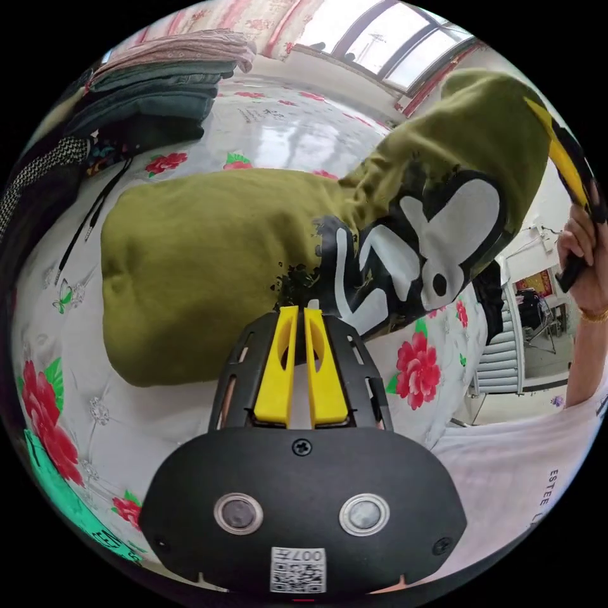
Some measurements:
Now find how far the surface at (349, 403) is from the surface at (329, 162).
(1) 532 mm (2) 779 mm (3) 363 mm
(1) 532 mm
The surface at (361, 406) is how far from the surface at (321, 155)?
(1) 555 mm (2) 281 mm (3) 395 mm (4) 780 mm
(1) 555 mm
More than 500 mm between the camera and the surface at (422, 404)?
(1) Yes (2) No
(2) No
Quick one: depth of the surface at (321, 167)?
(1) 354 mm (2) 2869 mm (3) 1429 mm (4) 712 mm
(1) 354 mm
